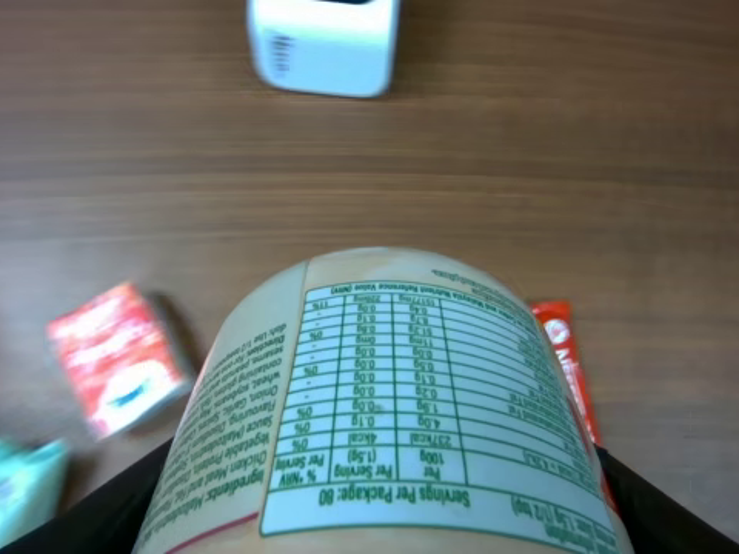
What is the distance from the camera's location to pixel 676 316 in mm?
326

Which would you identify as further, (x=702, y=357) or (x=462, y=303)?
(x=702, y=357)

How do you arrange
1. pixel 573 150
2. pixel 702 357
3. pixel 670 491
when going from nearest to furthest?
pixel 670 491 → pixel 702 357 → pixel 573 150

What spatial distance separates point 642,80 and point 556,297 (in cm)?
19.5

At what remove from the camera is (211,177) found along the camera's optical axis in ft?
1.13

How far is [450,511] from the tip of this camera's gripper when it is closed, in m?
0.04

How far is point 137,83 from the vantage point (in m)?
0.36

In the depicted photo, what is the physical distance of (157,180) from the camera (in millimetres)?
344

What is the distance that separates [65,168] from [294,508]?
36.8 centimetres

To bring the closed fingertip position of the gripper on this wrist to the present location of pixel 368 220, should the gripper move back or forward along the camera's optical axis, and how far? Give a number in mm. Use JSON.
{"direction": "forward", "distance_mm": 244}

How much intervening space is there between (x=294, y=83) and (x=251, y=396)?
32.7cm

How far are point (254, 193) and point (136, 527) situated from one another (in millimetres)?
292

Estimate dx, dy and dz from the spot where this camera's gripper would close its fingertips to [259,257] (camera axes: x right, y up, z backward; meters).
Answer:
(-0.074, 0.047, -0.235)

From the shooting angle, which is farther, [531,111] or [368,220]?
[531,111]

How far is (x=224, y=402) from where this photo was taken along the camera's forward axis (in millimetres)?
71

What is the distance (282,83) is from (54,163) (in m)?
0.17

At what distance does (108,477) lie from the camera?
0.950 ft

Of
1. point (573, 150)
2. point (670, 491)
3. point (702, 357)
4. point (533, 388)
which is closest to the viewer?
point (533, 388)

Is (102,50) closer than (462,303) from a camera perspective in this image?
No

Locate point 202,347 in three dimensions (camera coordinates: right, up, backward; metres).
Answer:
(-0.103, -0.043, -0.313)

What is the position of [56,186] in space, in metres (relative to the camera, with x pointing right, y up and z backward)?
(-0.211, 0.061, -0.341)

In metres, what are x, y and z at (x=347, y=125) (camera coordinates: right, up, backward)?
(-0.016, 0.109, -0.360)

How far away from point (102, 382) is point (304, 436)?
0.862 ft

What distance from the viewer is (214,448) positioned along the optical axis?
0.212 feet

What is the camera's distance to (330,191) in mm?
345

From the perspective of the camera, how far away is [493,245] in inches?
13.25

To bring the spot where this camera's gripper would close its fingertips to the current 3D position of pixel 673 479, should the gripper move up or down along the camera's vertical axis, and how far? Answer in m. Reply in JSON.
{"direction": "down", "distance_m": 0.089}
